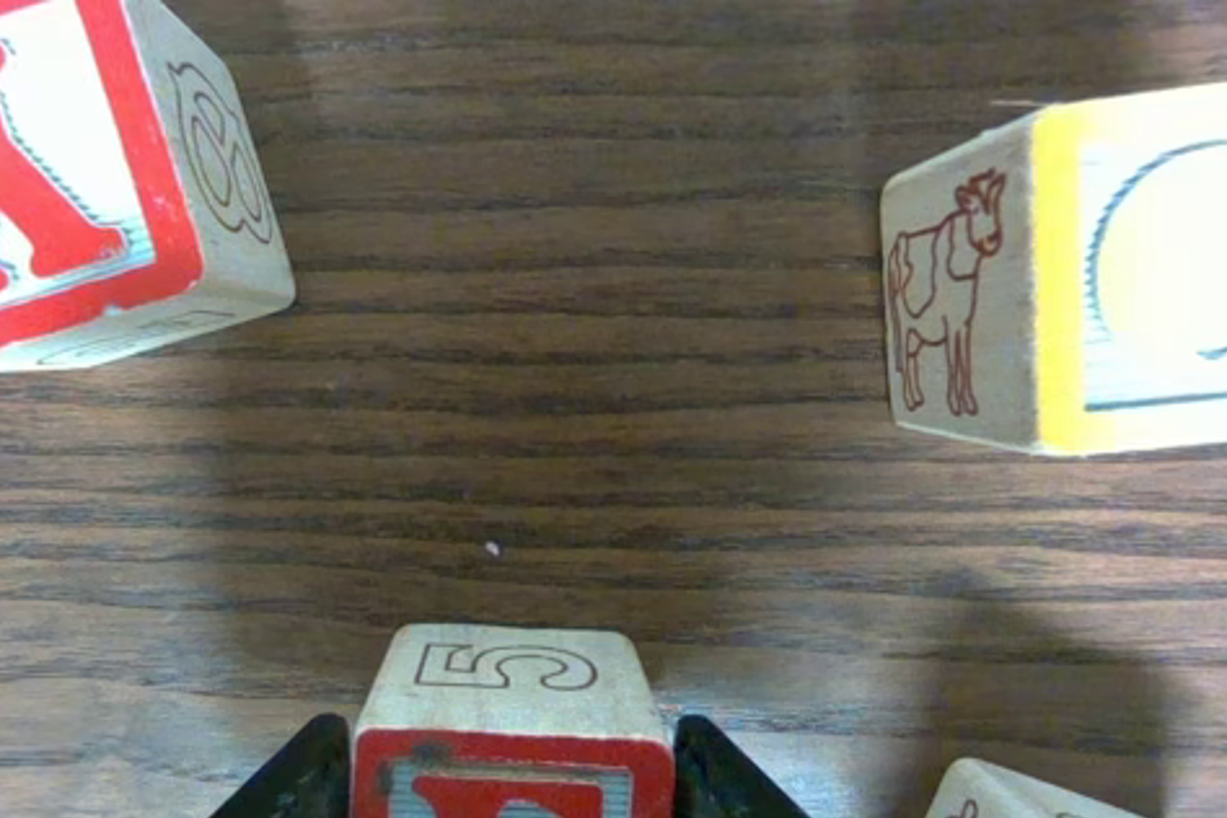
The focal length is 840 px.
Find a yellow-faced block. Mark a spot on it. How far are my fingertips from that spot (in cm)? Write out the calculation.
Where the fingertips would meet: pixel (492, 764), depth ~ 9.5 cm
Yellow-faced block: pixel (1116, 260), depth ~ 7.0 cm
Forward = object depth - fingertip depth = 7.0 - 9.5 = -2.5 cm
Right of the fingertips ~ 5.3 cm
Down from the fingertips ~ -5.1 cm
Distance = sqrt(forward**2 + right**2 + down**2) = sqrt((-2.5)**2 + 5.3**2 + (-5.1)**2) = 7.8 cm
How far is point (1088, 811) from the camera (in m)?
0.10
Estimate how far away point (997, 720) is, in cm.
10.6
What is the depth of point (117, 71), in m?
0.07
